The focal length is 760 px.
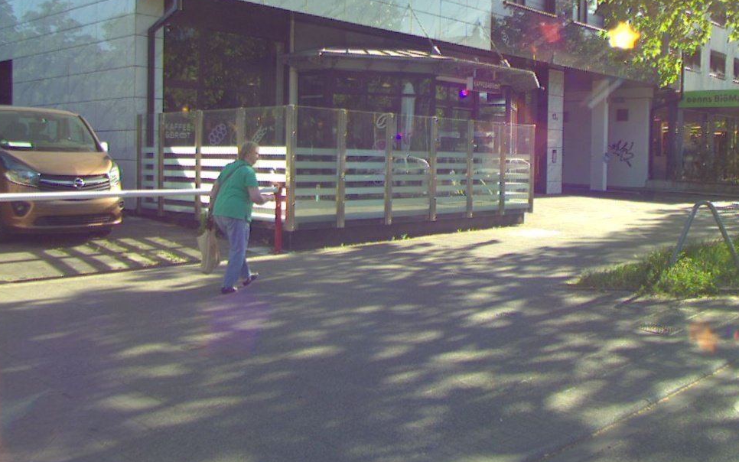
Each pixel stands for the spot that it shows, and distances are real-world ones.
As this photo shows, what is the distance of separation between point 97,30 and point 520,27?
1255 centimetres

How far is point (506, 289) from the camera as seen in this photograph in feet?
28.0

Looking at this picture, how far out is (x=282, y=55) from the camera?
17569 millimetres

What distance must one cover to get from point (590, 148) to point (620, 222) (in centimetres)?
1903

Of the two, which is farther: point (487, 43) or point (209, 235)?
point (487, 43)

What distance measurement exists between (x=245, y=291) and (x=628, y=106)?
1137 inches

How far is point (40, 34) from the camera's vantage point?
1651 cm

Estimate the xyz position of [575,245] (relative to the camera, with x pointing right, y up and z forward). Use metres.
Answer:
(3.31, -0.20, 12.56)

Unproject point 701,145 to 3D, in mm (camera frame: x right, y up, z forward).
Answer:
(13480, 3368, 31648)

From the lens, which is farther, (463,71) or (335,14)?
(463,71)

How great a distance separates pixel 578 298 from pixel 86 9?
11.8m

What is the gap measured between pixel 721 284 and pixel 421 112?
34.5 feet

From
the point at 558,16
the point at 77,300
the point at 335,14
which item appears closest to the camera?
the point at 77,300

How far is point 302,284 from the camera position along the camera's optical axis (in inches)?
334

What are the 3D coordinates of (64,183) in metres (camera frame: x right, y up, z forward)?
(-4.36, 0.65, 10.60)

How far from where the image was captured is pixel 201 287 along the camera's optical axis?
26.5 feet

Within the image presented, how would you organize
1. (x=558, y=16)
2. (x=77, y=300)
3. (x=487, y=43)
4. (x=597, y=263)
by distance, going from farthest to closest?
(x=558, y=16) → (x=487, y=43) → (x=597, y=263) → (x=77, y=300)

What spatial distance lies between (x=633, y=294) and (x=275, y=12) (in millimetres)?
11151

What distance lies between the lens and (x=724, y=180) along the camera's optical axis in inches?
1224

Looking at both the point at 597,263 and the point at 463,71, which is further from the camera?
the point at 463,71

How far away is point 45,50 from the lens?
16.4 meters

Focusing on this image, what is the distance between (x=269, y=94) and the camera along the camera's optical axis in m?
17.1

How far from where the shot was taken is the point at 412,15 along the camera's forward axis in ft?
61.1
